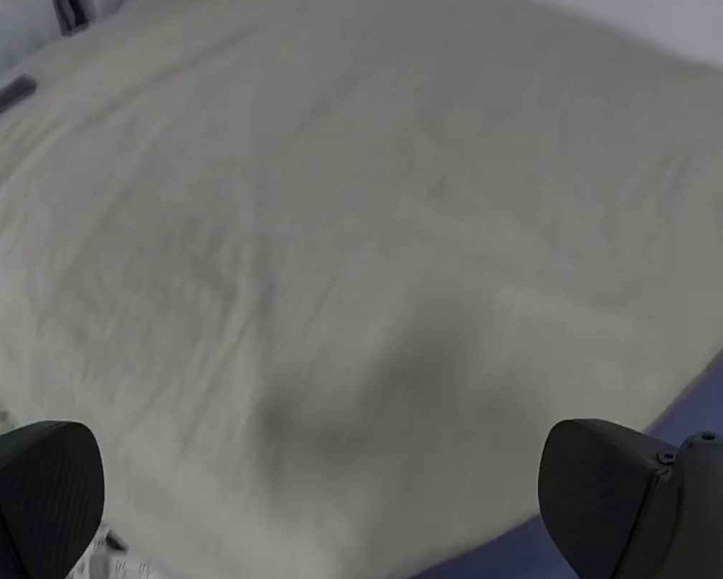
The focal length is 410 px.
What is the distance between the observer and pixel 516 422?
0.23 meters

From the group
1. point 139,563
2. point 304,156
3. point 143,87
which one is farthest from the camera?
point 143,87

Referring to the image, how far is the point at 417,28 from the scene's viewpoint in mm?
558

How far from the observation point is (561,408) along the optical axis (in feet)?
0.77

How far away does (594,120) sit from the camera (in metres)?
0.43

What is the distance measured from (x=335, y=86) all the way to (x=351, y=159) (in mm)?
139

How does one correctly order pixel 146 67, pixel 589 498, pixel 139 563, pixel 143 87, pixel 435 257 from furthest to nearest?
pixel 146 67
pixel 143 87
pixel 435 257
pixel 139 563
pixel 589 498

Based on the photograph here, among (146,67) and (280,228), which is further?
(146,67)

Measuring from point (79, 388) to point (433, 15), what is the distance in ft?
2.48

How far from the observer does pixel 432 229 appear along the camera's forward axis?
31.0cm

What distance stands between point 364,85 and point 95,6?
32.28 inches

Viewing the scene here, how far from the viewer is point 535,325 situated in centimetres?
26.7

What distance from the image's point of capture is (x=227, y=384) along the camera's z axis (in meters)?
0.23

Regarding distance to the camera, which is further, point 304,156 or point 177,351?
point 304,156

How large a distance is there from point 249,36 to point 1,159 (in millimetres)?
398

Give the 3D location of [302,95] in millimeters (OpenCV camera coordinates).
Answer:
(-64, -215, 412)

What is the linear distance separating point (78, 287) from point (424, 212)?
279 millimetres

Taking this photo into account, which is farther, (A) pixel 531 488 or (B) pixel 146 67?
(B) pixel 146 67

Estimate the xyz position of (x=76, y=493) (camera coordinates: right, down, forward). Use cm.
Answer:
(-6.0, 4.8, 6.8)

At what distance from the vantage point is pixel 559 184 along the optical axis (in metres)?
0.35

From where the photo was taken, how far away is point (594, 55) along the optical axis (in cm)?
58.0

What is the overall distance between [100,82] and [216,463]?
20.83 inches

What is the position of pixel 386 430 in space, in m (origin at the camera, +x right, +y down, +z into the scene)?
(0.015, 0.081, 0.226)
